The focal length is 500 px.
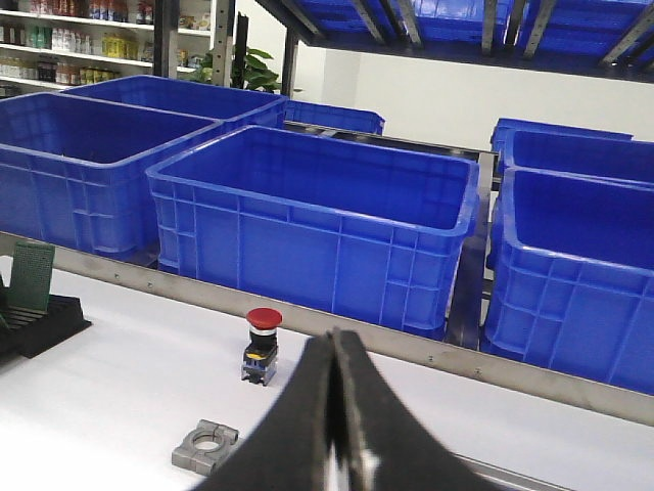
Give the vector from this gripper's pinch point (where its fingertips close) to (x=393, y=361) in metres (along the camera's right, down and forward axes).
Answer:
(0.085, 0.128, 0.515)

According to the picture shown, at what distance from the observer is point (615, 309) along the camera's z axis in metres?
0.548

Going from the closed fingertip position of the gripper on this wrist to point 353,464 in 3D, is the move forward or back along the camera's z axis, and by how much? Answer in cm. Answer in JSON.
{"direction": "back", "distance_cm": 4.5}

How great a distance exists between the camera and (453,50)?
232.0 centimetres

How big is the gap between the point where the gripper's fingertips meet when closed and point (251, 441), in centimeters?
4.5

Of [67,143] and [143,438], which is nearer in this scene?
[143,438]

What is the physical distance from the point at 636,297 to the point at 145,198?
2.143 ft

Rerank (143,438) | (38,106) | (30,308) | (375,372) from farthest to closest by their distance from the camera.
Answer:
(38,106) → (30,308) → (143,438) → (375,372)

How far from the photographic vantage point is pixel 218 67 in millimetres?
1845

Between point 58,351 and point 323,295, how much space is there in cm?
31.5

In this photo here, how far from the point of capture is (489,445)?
1.659 feet

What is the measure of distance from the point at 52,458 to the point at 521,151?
100.9cm

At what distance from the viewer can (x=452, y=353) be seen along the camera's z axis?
0.620 metres

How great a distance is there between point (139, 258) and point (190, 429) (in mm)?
351

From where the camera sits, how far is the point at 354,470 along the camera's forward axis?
6.9 centimetres

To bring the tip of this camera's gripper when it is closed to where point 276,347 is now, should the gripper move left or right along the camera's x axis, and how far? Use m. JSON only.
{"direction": "left", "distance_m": 0.056}

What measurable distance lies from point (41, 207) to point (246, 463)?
31.64 inches

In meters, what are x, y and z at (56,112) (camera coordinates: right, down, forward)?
(-0.559, -0.254, 1.062)

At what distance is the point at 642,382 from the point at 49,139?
1128 millimetres

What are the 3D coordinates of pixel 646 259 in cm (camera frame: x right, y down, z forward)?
(51.1, 4.0, 80.4)

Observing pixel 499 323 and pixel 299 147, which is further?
pixel 299 147

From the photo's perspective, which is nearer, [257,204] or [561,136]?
[257,204]

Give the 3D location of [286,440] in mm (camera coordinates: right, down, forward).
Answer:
(-5, 30, 73)

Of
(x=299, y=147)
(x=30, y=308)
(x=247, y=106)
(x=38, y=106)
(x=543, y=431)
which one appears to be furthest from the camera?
(x=247, y=106)

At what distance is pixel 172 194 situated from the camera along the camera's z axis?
0.669 metres

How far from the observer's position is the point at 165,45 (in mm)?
1489

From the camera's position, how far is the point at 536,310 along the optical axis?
575 mm
